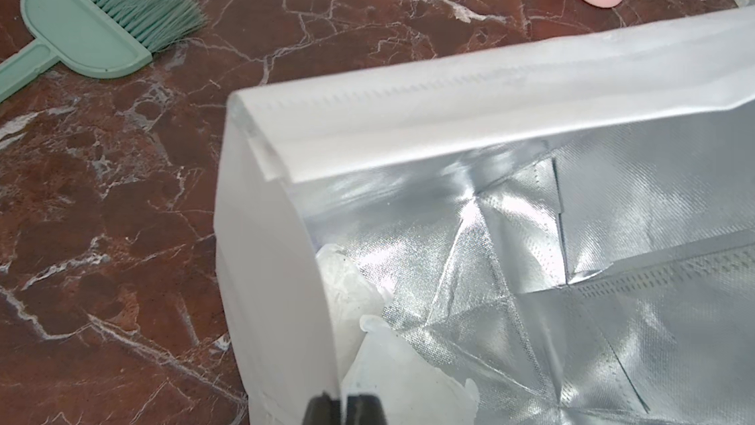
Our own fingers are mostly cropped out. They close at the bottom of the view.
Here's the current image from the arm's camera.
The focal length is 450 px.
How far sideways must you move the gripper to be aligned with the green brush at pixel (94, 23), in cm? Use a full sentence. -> I need to move sideways to line up with the green brush at pixel (94, 23), and the move is 21.5cm left.
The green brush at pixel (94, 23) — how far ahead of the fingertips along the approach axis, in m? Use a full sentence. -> Ignoring sideways offset, the green brush at pixel (94, 23) is ahead of the fingertips along the approach axis by 0.334m.
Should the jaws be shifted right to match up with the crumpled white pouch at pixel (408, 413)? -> Yes
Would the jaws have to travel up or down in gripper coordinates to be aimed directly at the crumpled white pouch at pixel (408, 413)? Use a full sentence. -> To aim directly at the crumpled white pouch at pixel (408, 413), the end effector must shift, in its own frame, down.
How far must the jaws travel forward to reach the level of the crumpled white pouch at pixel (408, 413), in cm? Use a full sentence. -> Depth-wise, along the approach, the crumpled white pouch at pixel (408, 413) lies in front of the fingers by 13.7cm.
